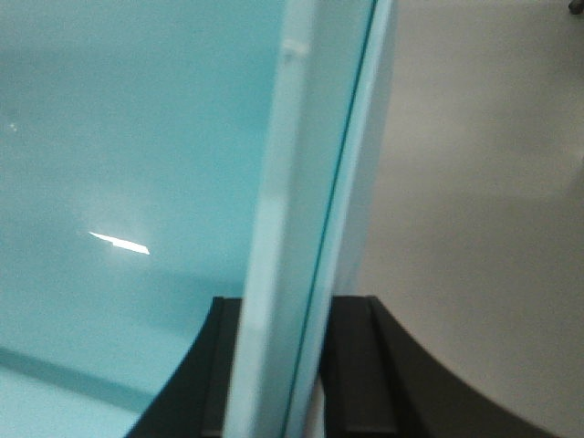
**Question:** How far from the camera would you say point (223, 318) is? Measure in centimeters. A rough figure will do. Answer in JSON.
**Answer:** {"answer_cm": 10}

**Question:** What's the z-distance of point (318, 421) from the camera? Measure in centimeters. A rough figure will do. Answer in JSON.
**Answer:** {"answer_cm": 10}

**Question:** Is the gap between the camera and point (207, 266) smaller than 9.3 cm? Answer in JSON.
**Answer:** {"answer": false}

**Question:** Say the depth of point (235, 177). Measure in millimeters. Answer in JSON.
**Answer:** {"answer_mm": 193}

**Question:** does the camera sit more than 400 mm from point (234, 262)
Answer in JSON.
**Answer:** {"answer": false}

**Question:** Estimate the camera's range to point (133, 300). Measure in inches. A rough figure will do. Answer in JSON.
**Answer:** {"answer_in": 8}

